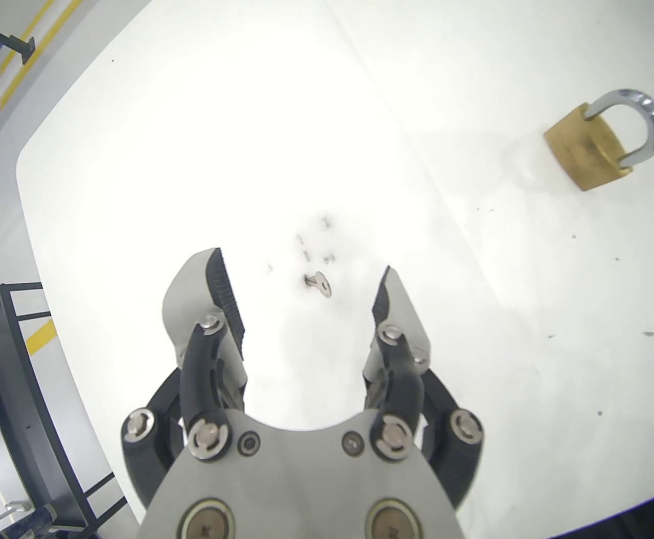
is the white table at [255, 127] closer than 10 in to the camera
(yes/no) yes
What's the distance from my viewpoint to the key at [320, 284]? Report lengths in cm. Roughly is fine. 19
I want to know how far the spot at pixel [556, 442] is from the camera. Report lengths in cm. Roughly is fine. 15
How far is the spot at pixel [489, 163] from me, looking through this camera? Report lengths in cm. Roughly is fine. 16
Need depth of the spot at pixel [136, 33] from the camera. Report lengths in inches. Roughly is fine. 9
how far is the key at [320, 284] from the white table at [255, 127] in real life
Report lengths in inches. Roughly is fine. 6
